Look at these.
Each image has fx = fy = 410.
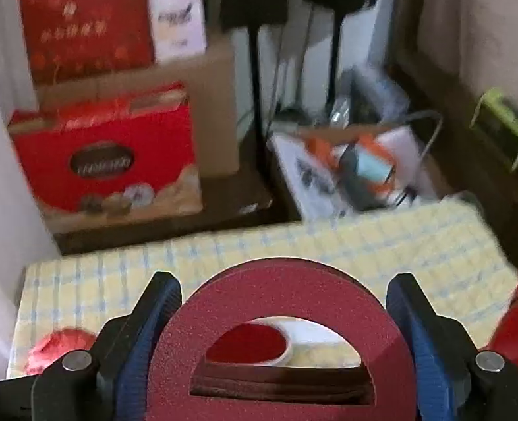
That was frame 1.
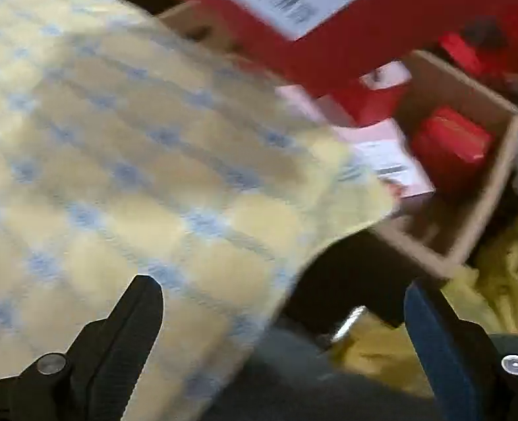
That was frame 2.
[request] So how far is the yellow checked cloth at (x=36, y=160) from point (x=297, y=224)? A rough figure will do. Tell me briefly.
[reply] Around 6 inches.
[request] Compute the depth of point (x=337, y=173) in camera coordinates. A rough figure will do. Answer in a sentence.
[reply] It's 8 inches away.
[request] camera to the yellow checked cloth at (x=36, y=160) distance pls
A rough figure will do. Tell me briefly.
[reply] Approximately 8 inches.
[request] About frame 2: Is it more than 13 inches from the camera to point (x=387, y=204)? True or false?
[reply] false
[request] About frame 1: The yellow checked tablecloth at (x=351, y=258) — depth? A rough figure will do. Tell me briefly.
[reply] 19 inches from the camera.
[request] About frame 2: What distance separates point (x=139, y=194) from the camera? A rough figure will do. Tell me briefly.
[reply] About 7 inches from the camera.
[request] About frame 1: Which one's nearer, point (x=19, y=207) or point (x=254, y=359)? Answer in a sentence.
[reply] Point (x=254, y=359) is in front.
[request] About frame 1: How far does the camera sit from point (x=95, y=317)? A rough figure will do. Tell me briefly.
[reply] Approximately 17 inches.
